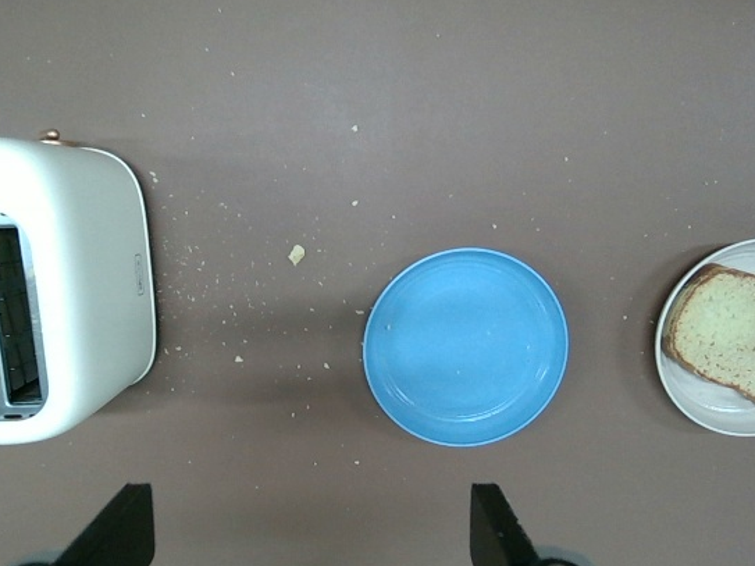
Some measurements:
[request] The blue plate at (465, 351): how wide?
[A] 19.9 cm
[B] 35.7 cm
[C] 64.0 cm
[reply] [A]
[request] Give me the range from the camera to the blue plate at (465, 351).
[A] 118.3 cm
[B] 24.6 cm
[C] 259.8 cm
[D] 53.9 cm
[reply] [D]
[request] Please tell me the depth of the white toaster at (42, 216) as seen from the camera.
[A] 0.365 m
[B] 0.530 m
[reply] [A]
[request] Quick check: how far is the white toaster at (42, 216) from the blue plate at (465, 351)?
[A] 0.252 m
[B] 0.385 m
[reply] [B]
